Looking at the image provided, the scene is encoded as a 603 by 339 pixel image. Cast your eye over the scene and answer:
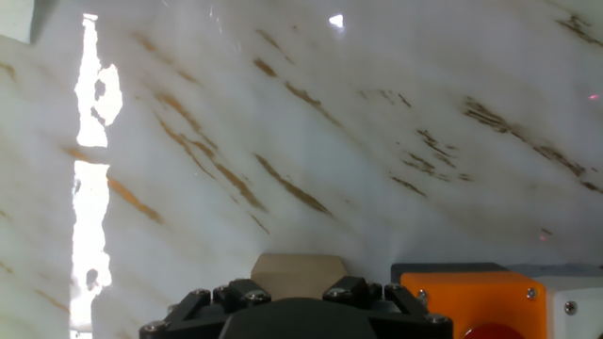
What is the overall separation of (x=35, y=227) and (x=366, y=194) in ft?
0.800

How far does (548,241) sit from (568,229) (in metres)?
0.017

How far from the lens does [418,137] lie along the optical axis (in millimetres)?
315

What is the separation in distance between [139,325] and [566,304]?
279mm

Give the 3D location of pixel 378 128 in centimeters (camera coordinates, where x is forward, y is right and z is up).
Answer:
(31.5, 5.5, 2.8)

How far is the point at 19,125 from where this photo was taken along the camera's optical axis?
1.033ft

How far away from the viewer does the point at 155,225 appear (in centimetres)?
31.3

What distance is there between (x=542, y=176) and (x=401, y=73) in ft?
0.418

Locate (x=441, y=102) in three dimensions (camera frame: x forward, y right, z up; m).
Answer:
(0.316, 0.101, 0.047)

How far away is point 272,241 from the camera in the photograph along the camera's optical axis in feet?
1.027

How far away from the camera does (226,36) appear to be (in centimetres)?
31.7

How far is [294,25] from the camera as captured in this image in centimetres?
31.7

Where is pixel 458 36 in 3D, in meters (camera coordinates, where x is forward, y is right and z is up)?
(0.317, 0.114, 0.096)

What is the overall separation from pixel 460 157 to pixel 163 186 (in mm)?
220

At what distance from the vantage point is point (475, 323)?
0.246 m

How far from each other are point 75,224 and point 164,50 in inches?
5.65

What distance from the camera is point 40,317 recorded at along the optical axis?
0.311m

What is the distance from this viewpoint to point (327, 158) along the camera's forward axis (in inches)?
12.39
